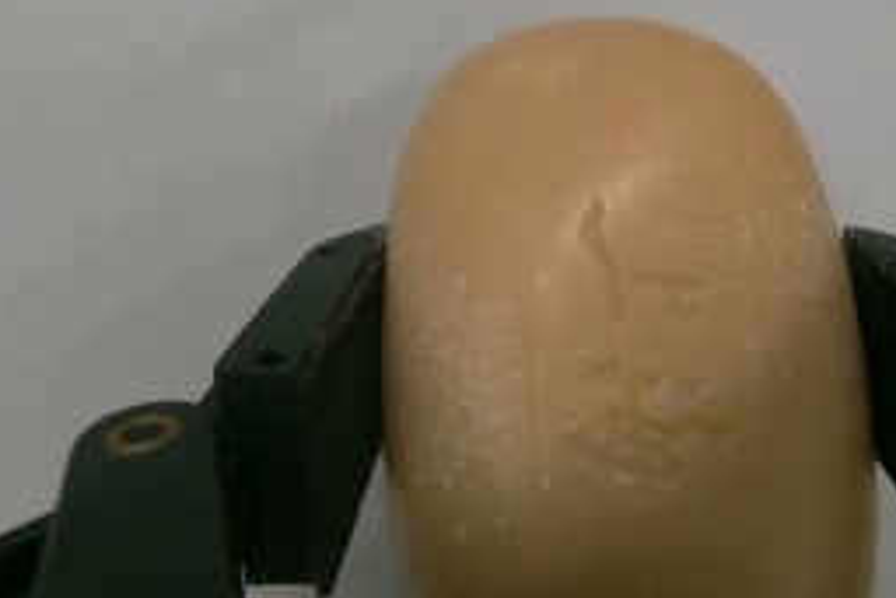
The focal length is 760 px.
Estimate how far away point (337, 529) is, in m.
0.075
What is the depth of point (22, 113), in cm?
13.5
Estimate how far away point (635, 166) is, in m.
0.084
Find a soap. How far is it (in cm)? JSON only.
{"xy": [631, 456], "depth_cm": 7.3}
